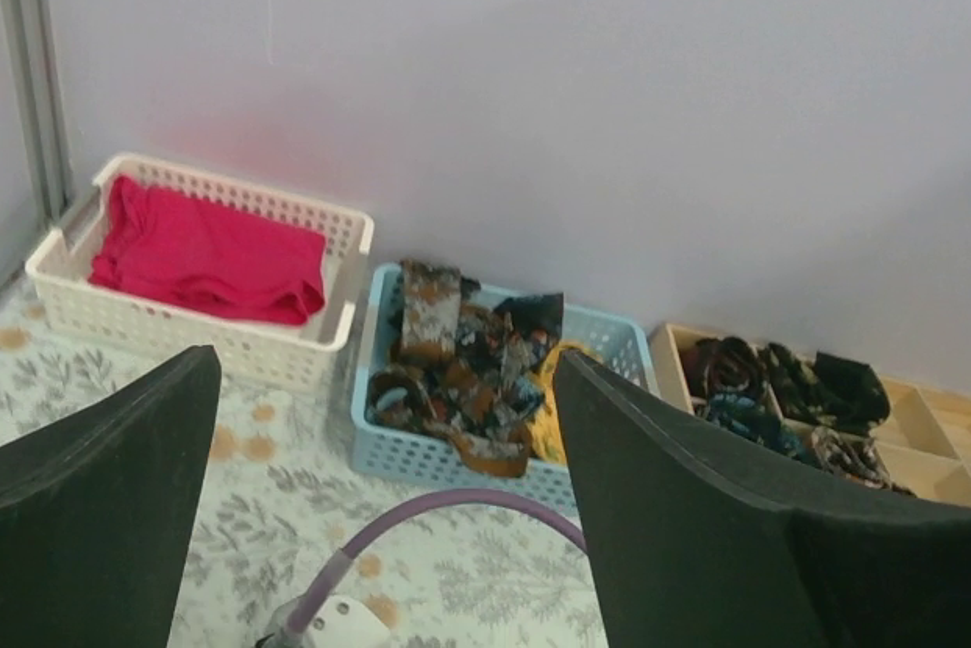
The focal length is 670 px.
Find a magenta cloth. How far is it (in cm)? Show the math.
Position in the image: (200, 256)
Endpoints: (111, 231), (322, 287)
Size in the image = √((322 - 111)² + (287 - 231)²) = 218 px
Physical size ≈ 23.0 cm
Depth = focal length · physical size / size in the image = 670 · 23.0 / 218 = 70.7 cm
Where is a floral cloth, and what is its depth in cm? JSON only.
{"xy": [467, 578], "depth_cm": 56.8}
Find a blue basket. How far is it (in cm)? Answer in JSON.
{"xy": [403, 456], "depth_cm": 58.1}
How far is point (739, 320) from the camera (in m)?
0.794
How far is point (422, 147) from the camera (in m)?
0.692
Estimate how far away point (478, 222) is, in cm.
74.7
